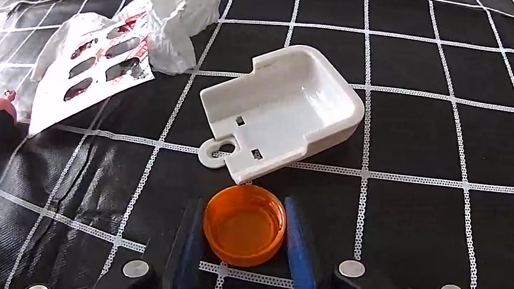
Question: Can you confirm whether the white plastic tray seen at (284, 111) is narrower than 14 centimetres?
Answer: yes

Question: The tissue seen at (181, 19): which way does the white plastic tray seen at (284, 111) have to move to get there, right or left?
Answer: left

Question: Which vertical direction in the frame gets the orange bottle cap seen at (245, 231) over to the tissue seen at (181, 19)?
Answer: up

